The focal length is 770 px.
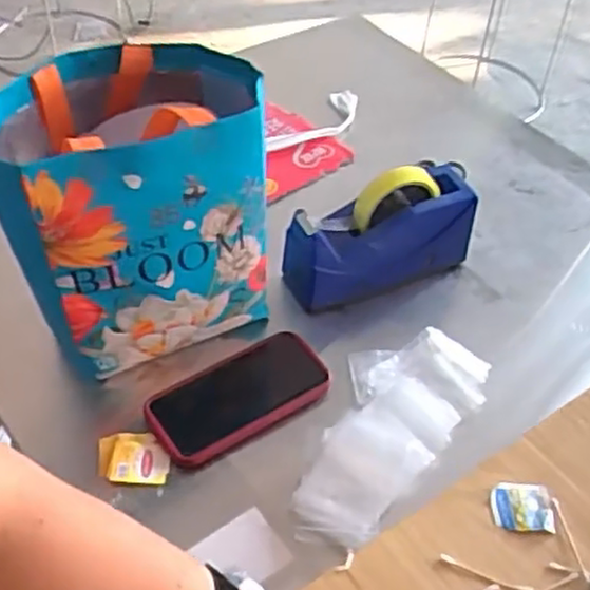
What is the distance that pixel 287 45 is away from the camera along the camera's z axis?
1291mm

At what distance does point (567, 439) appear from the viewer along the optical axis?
65.8 cm

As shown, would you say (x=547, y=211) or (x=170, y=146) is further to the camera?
(x=547, y=211)

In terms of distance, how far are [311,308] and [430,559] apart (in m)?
0.325

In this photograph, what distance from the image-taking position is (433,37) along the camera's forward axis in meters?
2.399

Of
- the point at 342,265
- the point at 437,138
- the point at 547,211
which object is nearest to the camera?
the point at 342,265

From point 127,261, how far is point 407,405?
288 millimetres

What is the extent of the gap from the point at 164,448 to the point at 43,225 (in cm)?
22.2

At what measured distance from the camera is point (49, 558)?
328 mm

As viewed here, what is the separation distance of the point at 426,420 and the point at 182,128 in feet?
1.116

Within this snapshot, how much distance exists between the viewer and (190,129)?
2.020 feet

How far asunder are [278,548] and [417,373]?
8.98 inches

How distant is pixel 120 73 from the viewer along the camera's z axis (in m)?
0.727

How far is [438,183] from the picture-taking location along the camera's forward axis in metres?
0.829

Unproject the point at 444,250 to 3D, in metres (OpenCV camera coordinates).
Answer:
(0.167, -0.049, 0.851)

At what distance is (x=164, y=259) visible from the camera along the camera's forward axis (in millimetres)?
682

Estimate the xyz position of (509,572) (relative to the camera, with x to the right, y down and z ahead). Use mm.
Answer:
(162, 210, 567)

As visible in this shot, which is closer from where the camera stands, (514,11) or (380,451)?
(380,451)

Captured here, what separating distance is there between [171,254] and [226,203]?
0.066 metres

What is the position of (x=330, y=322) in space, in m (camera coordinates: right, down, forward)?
(0.039, 0.030, 0.834)

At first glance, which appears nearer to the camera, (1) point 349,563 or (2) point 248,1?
(1) point 349,563

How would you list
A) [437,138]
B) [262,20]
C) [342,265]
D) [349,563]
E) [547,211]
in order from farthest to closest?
[262,20] > [437,138] > [547,211] > [342,265] > [349,563]

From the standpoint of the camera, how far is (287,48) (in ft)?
4.217
